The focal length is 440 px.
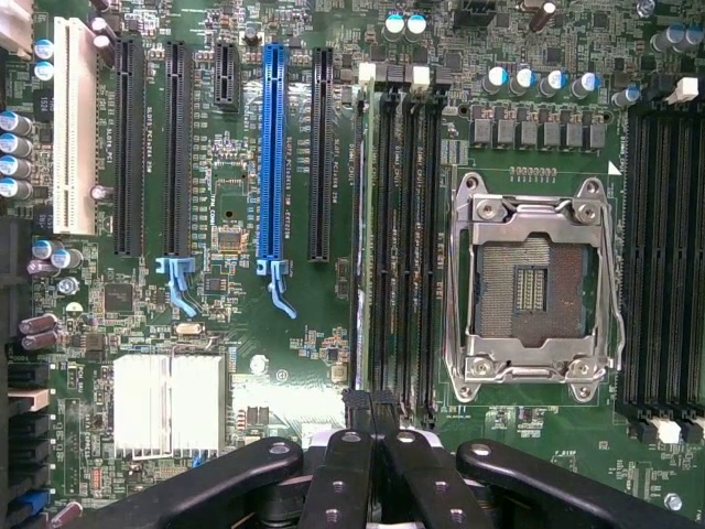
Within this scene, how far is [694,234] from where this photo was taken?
0.198m

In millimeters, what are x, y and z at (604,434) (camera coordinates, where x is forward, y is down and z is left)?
(202, 78, -119)

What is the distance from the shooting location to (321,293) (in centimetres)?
19.4

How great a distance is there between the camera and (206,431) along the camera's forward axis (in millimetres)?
184

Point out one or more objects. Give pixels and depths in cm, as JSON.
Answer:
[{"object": "ram stick", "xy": [365, 243], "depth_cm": 19.1}, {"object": "empty processor socket", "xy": [534, 289], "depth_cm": 19.5}]

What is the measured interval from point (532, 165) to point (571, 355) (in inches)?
3.46

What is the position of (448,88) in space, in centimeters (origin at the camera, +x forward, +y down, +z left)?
(17.7, -7.4, -4.0)

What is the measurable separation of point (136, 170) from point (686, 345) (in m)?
0.262

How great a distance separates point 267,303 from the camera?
0.633ft

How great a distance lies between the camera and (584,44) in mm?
196

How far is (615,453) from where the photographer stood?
20.3 cm

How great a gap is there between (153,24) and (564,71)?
18.4cm

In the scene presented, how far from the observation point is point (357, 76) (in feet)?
0.628

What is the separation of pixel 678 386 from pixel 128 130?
0.271 metres

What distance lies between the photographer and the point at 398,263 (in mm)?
193
